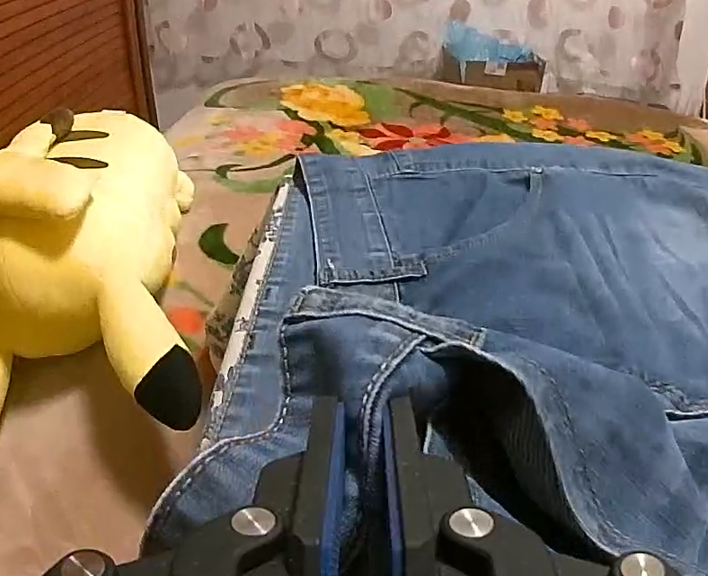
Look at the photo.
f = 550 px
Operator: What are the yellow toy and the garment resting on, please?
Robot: A bed with a floral cover
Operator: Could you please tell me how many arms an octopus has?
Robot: Eight arms
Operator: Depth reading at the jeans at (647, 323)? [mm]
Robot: About 266mm
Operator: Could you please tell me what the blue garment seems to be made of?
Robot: Denim fabric
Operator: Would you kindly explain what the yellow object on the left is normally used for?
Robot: It is a soft toy, normally used for play, cuddling or decoration.
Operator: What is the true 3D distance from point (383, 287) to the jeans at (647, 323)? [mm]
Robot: About 144mm
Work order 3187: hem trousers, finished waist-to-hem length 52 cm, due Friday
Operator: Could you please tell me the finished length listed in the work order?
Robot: 52 cm
